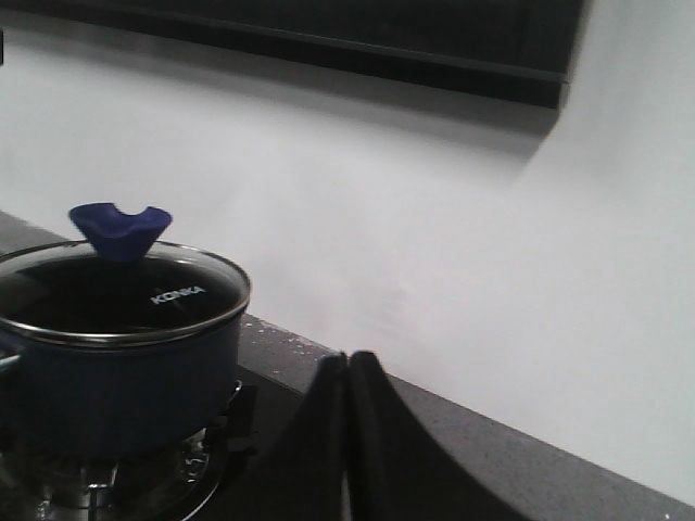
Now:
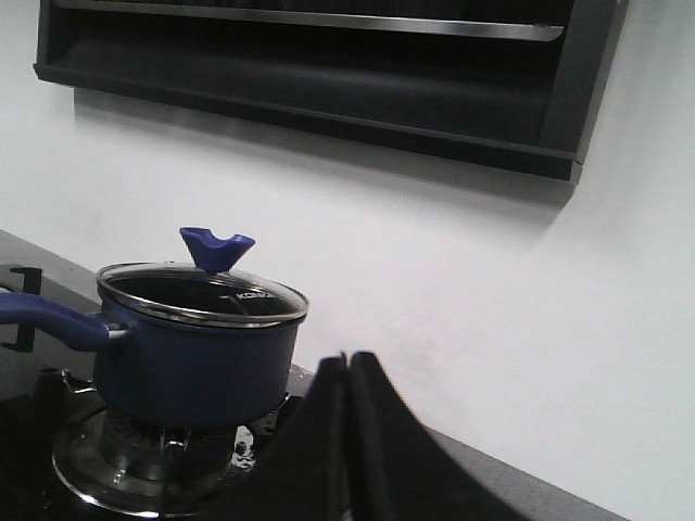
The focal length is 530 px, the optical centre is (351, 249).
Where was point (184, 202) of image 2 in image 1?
[102, 138]
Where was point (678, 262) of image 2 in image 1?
[675, 196]
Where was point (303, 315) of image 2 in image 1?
[245, 305]
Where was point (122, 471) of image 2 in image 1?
[46, 503]
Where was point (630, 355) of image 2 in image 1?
[617, 299]
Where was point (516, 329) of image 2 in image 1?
[492, 274]
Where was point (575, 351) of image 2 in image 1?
[556, 296]
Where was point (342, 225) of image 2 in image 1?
[290, 162]
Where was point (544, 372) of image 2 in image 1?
[522, 320]
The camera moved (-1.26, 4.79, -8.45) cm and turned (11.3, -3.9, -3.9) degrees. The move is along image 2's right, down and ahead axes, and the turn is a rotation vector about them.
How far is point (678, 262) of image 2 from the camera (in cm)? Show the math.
In image 1: (675, 196)
Lens distortion: small
Corrected for the turn = (675, 196) rotated by (-11.3, 3.9, 3.9) degrees = (728, 325)
Shift in y = 325 - 262 = 63 px
Pixels from centre = 325 - 249 = 76 px
Depth = (focal length * move down - pixels from centre * move ahead) / shift = (530 * 4.79 - 76 * (-8.45)) / 63 = (2538.7 - (-642.2)) / 63 = 3180.9 / 63 = 50.5 cm
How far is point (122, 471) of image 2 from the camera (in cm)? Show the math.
In image 1: (46, 503)
Lens distortion: small
Corrected for the turn = (46, 503) rotated by (-11.3, 3.9, 3.9) degrees = (38, 610)
Shift in y = 610 - 471 = 139 px
Pixels from centre = 610 - 249 = 361 px
Depth = (focal length * move down - pixels from centre * move ahead) / shift = (530 * 4.79 - 361 * (-8.45)) / 139 = (2538.7 - (-3050.45)) / 139 = 5589.15 / 139 = 40.2 cm
